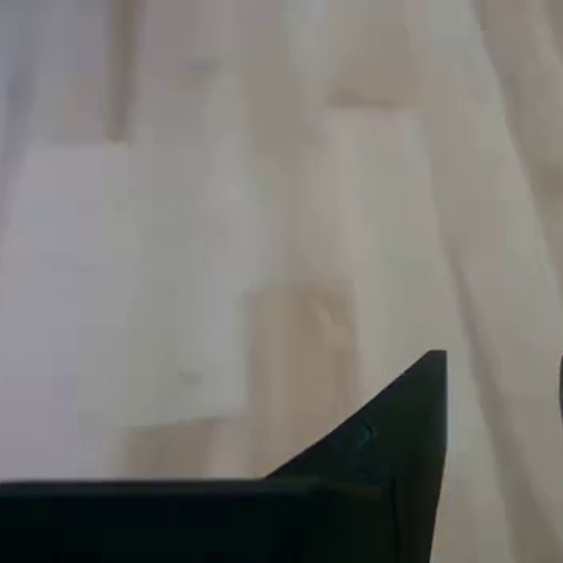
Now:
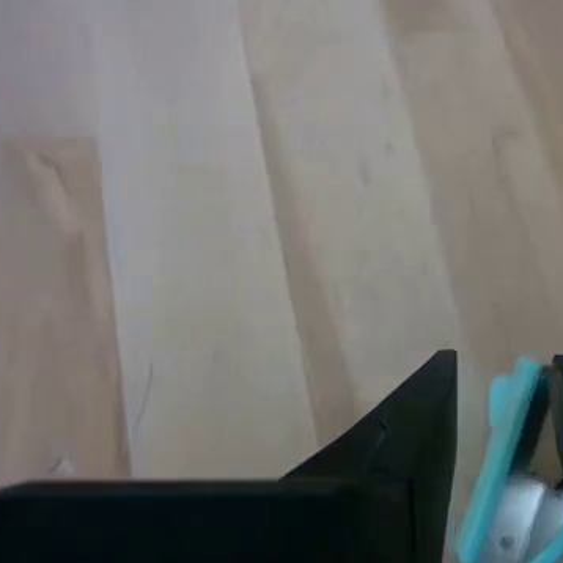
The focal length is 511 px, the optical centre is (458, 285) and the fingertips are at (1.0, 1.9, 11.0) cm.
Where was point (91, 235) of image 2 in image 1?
[349, 348]
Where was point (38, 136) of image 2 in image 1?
[312, 280]
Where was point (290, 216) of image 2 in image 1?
[476, 337]
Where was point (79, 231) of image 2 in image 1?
[343, 347]
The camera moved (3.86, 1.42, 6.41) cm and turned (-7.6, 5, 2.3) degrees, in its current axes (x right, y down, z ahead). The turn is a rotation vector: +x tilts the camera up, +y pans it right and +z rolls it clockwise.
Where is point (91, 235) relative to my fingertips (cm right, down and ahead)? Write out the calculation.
Match in image 1: (349, 348)
Lens distortion: small
With the camera's turn undone = (349, 348) rotated by (7.6, -5, -2.3) degrees = (304, 286)
Shift in x = 304 - 91 = 213 px
Pixels from centre = 304 - 458 = -154 px
Depth = (focal length × move right - pixels from centre × move ahead) / shift = (511 × 3.86 - (-154) × 6.41) / 213 = (1972.46 - (-987.14)) / 213 = 2959.6 / 213 = 13.9 cm
Right of the camera = (x - centre x) × depth / focal length = (91 - 458) × 13.9 / 511 = -10.0 cm
Down from the camera = (y - centre y) × depth / focal length = (235 - 285) × 13.9 / 511 = -1.4 cm
Offset = (right, down, depth) - fingertips = (-10.0, -1.4, 13.9) - (1.0, 1.9, 11.0) = (-11.0, -3.3, 2.9) cm
If I closed now, would that point be between the fingertips? no
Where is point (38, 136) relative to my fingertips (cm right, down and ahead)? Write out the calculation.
Match in image 1: (312, 280)
Lens distortion: small
With the camera's turn undone = (312, 280) rotated by (7.6, -5, -2.3) degrees = (259, 218)
Shift in x = 259 - 38 = 221 px
Pixels from centre = 259 - 458 = -199 px
Depth = (focal length × move right - pixels from centre × move ahead) / shift = (511 × 3.86 - (-199) × 6.41) / 221 = (1972.46 - (-1275.59)) / 221 = 3248.05 / 221 = 14.7 cm
Right of the camera ≈ -12.3 cm
Down from the camera ≈ -4.4 cm
Offset = (right, down, depth) - fingertips = (-12.3, -4.4, 14.7) - (1.0, 1.9, 11.0) = (-13.3, -6.3, 3.7) cm
If I closed now, would that point be between the fingertips? no
